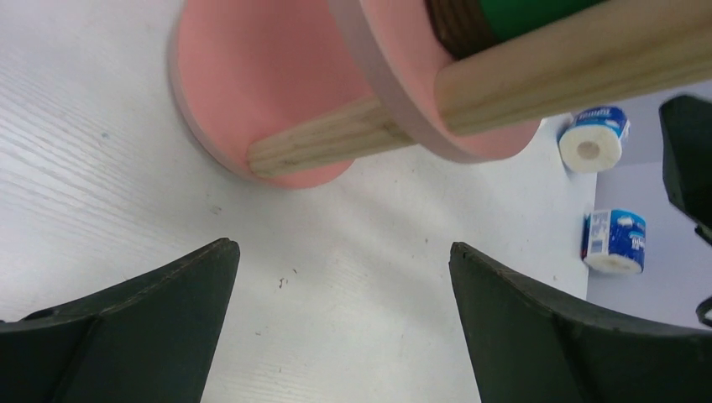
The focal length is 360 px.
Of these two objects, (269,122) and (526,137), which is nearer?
(526,137)

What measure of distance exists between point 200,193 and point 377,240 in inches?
7.41

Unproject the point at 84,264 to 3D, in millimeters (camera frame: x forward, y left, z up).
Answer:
(221, 166, -36)

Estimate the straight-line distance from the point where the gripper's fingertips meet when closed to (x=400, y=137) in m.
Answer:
0.057

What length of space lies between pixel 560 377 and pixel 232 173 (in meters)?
0.263

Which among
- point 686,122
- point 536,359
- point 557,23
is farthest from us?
point 686,122

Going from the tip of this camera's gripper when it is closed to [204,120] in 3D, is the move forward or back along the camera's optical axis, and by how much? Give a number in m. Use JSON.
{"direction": "forward", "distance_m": 0.098}

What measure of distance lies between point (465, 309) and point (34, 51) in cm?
27.4

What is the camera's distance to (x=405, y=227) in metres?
0.417

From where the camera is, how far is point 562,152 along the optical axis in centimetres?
74.6

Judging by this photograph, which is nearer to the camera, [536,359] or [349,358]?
[536,359]

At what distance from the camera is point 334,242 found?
350 mm

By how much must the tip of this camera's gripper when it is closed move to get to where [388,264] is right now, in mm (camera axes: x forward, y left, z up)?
(246, -42, -47)

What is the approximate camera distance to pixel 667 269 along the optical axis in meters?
0.758

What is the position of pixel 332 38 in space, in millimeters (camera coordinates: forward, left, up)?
(327, 20, 152)

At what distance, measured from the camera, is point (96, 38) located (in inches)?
9.13

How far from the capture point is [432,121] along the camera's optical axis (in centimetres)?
14.2

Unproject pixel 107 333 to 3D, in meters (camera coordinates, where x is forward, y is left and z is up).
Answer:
(0.073, 0.050, -0.026)

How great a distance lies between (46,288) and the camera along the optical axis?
20.9 cm

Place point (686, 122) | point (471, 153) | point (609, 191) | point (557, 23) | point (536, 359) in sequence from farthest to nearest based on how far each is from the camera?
point (609, 191) > point (686, 122) > point (471, 153) > point (557, 23) > point (536, 359)

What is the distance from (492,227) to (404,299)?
0.219m

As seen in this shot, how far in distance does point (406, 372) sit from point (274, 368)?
171 millimetres

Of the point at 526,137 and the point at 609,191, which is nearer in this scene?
the point at 526,137

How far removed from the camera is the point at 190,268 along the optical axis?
0.108 meters

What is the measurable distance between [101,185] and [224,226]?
8.5 cm

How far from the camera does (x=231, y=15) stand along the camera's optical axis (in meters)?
0.264

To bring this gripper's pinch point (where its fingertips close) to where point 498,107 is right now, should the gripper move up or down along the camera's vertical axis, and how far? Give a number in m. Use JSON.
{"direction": "up", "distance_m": 0.052}
